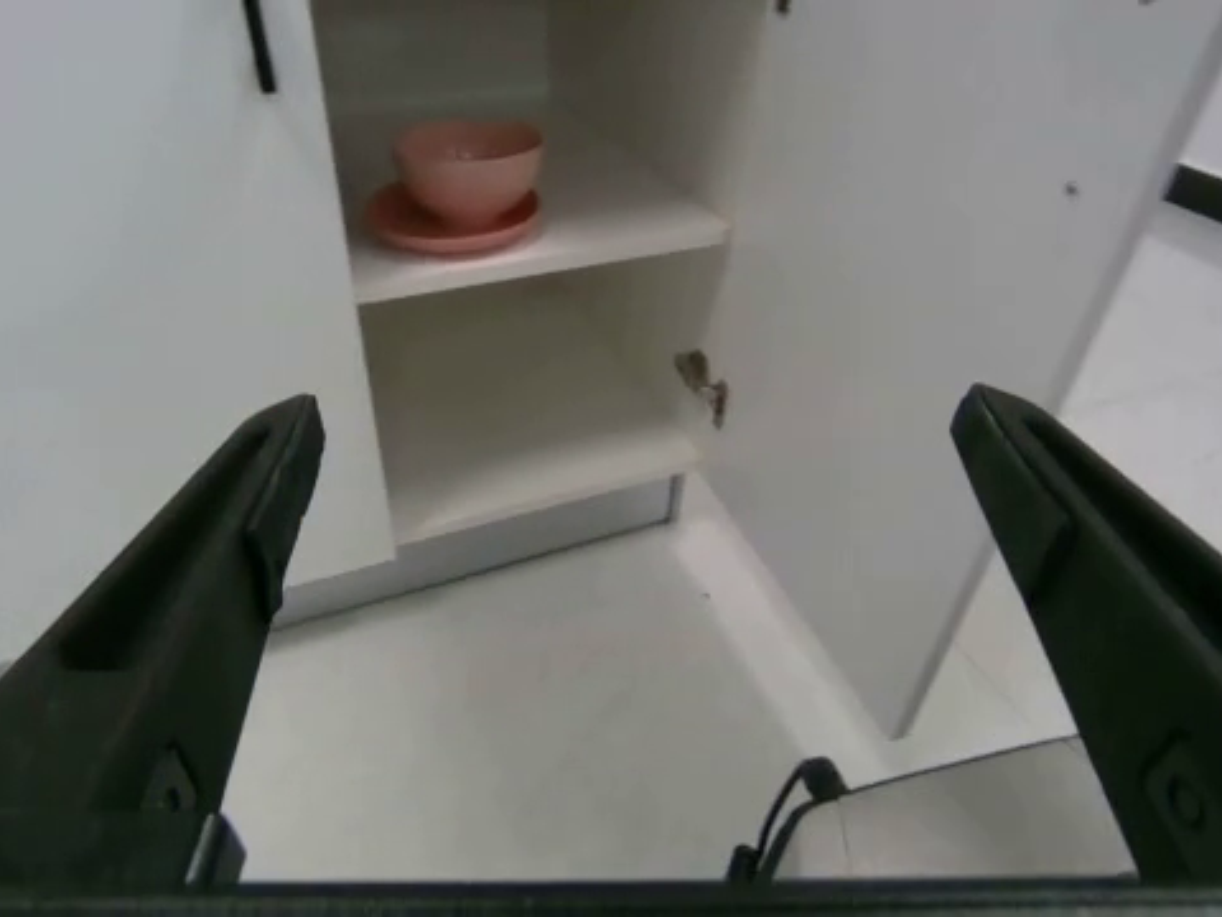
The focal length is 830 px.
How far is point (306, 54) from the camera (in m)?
0.567
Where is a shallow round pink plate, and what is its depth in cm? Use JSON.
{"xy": [403, 225], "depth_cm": 75.7}
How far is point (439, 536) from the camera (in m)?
0.915
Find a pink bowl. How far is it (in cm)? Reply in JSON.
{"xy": [472, 189], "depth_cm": 74.8}
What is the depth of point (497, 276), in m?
0.749
